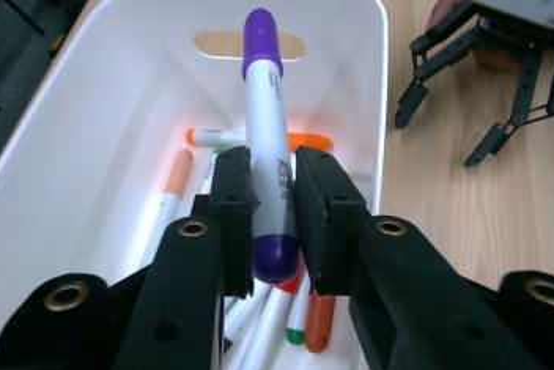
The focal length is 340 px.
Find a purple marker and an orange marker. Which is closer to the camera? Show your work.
Purple marker: pixel (276, 257), depth ~ 9.7 cm
Orange marker: pixel (317, 318), depth ~ 23.2 cm
Comparison: 9.7 < 23.2
Answer: purple marker
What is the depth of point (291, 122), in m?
0.301
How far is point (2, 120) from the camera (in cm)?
138.7
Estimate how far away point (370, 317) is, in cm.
7.6
